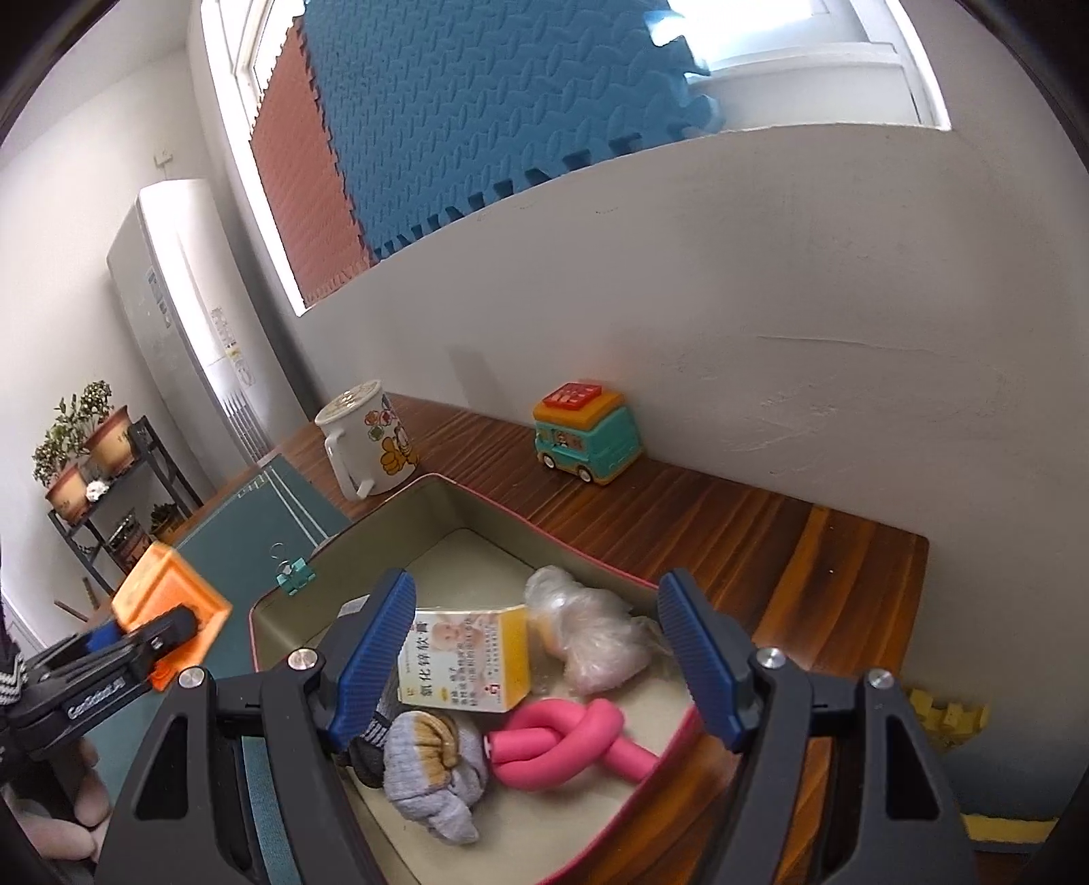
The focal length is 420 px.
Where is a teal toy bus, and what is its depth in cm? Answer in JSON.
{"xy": [586, 443], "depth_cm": 30.4}
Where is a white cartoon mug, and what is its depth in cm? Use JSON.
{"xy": [368, 443], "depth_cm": 40.0}
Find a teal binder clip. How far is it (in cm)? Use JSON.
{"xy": [297, 572], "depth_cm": 24.4}
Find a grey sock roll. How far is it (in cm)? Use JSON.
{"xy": [429, 770], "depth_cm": 13.6}
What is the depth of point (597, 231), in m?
0.237
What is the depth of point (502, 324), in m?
0.373
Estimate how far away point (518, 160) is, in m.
0.278
